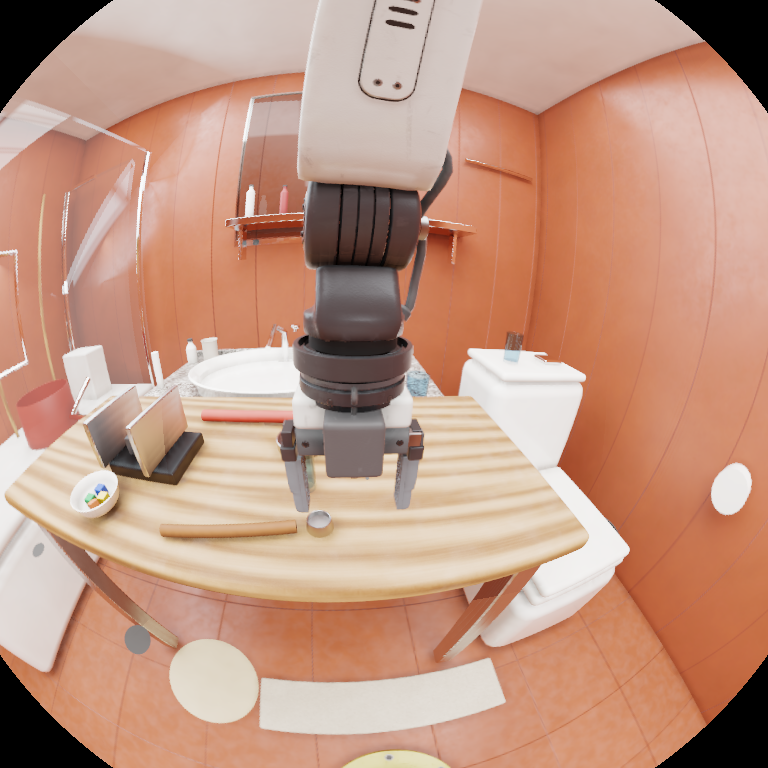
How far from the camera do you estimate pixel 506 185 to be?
4.377ft

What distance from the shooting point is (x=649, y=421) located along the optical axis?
0.81 metres

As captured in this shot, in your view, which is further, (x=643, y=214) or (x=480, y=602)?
(x=643, y=214)

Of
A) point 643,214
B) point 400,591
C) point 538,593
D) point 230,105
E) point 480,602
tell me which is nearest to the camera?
point 400,591

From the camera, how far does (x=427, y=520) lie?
347mm

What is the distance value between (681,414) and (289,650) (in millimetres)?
1663

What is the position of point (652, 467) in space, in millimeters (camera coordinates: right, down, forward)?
(1119, 348, 765)

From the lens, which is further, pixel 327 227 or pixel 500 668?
pixel 500 668

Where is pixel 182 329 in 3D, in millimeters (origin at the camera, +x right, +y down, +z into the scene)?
(-1243, -336, 1420)

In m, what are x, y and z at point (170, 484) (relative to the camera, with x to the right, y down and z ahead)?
(-0.340, 0.160, 0.342)

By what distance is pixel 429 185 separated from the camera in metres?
0.11

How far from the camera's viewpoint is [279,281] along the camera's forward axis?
142.0 centimetres

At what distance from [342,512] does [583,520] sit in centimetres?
81.0

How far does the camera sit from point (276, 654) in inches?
23.61

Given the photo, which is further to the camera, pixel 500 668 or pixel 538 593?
pixel 500 668

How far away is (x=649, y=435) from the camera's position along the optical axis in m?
0.80

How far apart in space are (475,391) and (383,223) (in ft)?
2.84

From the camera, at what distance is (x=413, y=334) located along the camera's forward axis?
1.64 meters

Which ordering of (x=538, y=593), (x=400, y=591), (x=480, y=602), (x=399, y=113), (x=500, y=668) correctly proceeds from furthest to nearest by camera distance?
(x=500, y=668)
(x=538, y=593)
(x=480, y=602)
(x=400, y=591)
(x=399, y=113)

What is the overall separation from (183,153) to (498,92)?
1975mm

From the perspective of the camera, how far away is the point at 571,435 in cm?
131.7

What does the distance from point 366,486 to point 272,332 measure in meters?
0.64

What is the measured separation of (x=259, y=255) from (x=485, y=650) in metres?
2.08
